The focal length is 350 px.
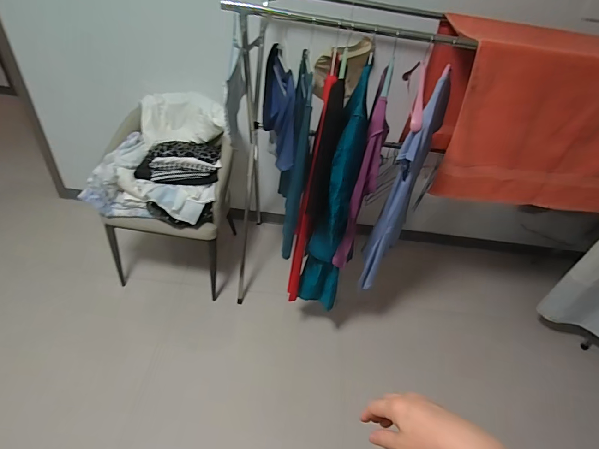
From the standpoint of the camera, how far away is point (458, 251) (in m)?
1.890

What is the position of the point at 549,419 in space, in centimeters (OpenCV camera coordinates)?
(128.5, 100.3, 178.3)

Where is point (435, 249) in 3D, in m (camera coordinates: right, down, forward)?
(0.744, 0.138, 1.898)

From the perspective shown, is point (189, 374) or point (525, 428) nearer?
point (189, 374)

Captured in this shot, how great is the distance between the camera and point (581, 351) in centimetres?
172.3

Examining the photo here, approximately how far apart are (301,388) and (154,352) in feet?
2.261

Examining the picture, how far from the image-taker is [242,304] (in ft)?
5.731

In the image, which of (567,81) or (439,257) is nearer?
(567,81)

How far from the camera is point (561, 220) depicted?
1578mm

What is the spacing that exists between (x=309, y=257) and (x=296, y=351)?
587 millimetres

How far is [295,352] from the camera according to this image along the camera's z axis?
1701 mm

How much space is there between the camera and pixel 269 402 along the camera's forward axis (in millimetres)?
1633

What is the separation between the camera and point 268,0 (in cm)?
127.2

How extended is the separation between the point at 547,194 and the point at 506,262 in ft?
2.163

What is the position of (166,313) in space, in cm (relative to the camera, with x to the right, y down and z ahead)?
(-61.3, 40.9, 159.5)

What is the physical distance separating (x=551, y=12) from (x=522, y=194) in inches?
29.55

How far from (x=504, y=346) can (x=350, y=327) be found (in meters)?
0.921

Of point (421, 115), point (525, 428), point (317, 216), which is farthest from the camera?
point (525, 428)

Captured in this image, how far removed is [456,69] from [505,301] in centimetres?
126.2

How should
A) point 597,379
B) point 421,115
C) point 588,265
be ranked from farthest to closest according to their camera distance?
point 597,379
point 588,265
point 421,115

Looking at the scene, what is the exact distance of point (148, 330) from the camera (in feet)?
4.977

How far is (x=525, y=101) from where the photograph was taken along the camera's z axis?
3.616ft
